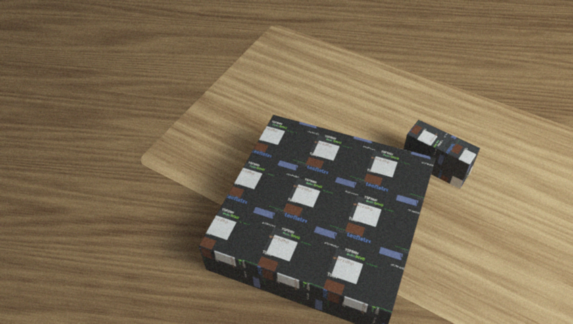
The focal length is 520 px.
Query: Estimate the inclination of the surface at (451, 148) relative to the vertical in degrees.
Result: approximately 90°
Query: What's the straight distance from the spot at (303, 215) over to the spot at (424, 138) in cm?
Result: approximately 19.8 centimetres
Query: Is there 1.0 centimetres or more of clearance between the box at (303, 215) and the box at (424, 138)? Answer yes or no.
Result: yes
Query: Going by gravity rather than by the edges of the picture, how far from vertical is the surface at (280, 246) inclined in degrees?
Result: approximately 90°
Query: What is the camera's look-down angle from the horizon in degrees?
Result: approximately 51°
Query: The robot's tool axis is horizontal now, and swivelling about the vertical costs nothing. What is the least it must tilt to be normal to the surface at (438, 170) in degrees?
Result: approximately 0°
